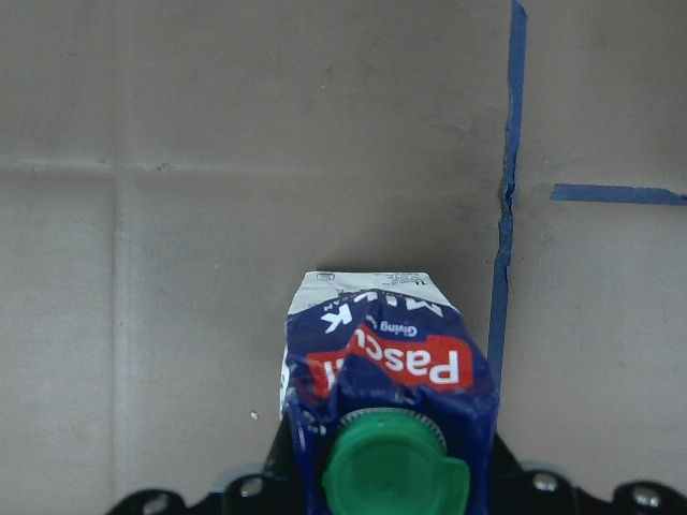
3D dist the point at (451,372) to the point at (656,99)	25.9 centimetres.
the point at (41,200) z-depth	30.3 centimetres.
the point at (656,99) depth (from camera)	30.3 centimetres.
